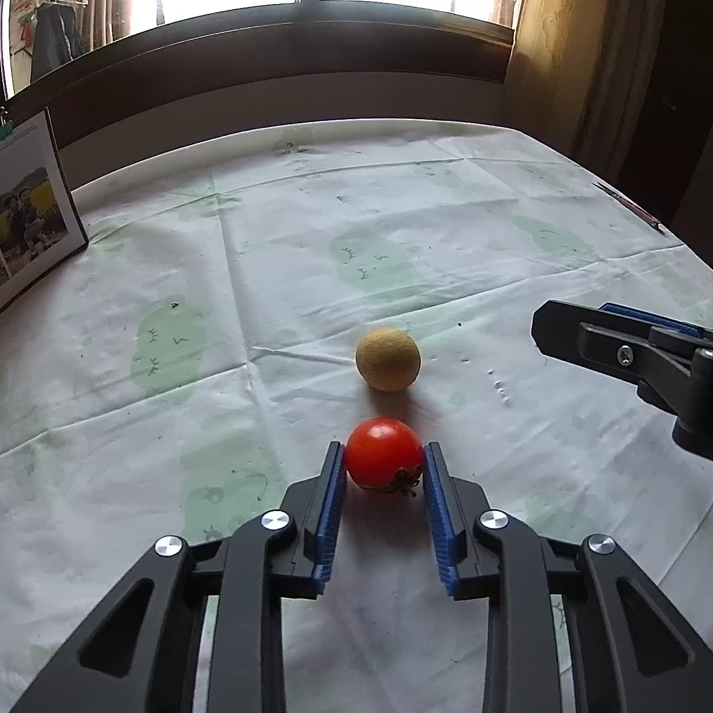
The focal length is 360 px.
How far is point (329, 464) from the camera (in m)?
0.106
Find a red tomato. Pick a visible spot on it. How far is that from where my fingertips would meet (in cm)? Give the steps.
Where the fingertips would meet: pixel (381, 457), depth: about 13.1 cm
Red tomato: pixel (383, 454), depth: about 11.0 cm
Forward = object depth - fingertip depth = 11.0 - 13.1 = -2.1 cm
Right of the fingertips: about 0.1 cm
Down from the fingertips: about -0.6 cm
Distance = sqrt(forward^2 + right^2 + down^2) = sqrt((-2.1)^2 + 0.1^2 + (-0.6)^2) = 2.2 cm
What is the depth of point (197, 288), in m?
0.183
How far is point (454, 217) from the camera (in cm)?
24.6
